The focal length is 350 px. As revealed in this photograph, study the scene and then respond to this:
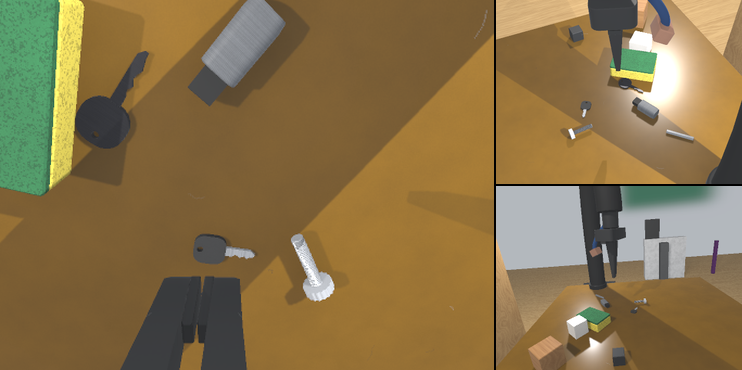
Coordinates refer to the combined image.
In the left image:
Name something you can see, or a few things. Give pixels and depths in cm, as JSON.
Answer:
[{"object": "plug", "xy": [236, 48], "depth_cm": 16.2}, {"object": "sponge", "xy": [25, 85], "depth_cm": 15.4}, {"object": "bolt", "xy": [315, 281], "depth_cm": 22.0}, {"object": "key", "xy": [108, 111], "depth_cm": 18.6}]

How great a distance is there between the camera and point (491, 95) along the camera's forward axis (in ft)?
0.617

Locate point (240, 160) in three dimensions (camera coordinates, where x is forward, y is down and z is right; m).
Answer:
(0.202, -0.014, -0.004)

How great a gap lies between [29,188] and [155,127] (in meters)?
0.068

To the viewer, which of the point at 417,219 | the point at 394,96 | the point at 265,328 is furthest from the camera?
the point at 265,328

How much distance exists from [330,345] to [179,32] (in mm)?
233

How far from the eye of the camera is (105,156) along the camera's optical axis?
0.657ft

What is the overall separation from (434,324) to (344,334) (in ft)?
0.215

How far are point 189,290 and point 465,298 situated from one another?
23.7cm

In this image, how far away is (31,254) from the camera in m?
0.225

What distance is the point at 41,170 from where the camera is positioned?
0.170m

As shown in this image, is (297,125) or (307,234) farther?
(307,234)

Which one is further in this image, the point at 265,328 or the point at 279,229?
the point at 265,328

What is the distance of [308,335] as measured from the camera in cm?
25.6

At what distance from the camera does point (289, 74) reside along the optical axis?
18.3 cm

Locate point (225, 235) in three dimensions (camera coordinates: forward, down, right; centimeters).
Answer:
(22.1, 3.1, -1.4)

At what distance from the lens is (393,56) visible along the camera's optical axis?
0.591 feet

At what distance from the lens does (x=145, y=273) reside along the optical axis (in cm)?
23.2
